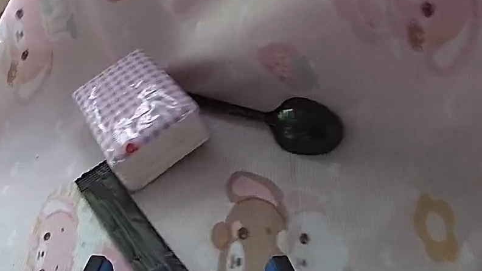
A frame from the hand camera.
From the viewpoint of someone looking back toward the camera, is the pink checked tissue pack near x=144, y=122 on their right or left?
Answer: right
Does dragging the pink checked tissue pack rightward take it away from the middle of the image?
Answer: no
